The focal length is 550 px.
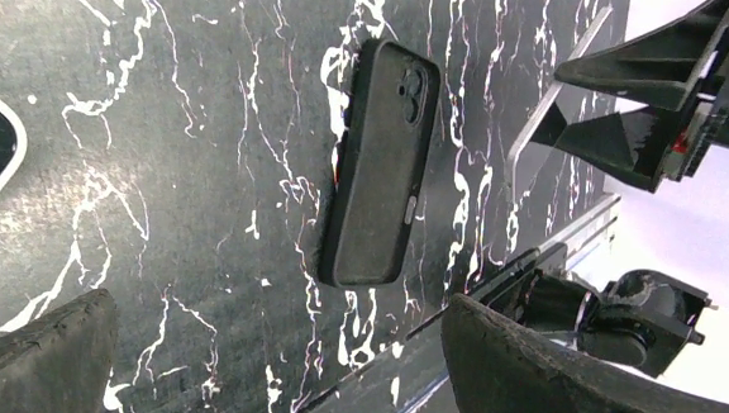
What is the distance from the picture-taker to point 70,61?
19.1 centimetres

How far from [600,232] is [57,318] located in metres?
0.775

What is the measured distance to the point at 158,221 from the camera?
233 millimetres

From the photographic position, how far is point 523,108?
515 millimetres

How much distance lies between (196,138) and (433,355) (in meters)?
0.313

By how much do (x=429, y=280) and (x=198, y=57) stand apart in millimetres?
269

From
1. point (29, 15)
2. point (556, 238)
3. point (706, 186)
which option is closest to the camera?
point (29, 15)

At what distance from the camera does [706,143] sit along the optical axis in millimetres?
391

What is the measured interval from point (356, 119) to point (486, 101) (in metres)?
0.169

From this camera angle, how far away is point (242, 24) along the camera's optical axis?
0.825 feet

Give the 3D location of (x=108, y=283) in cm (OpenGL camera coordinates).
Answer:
(-10.8, -3.2, -21.8)

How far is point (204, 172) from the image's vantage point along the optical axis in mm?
248

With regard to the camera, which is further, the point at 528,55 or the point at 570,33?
the point at 570,33

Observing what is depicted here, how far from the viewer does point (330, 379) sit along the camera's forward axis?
1.179ft

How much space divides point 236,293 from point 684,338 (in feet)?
1.291

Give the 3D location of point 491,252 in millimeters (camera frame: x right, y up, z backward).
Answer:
(115, -43, -524)

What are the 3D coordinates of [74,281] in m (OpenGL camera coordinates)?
(-0.117, -0.030, -0.205)

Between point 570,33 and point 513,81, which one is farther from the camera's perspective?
point 570,33

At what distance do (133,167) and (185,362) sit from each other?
0.336ft

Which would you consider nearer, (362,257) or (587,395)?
(587,395)

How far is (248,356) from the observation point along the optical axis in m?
0.294

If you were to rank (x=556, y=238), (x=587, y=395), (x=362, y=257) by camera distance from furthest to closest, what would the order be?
(x=556, y=238) > (x=362, y=257) > (x=587, y=395)

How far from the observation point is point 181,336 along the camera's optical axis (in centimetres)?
25.4
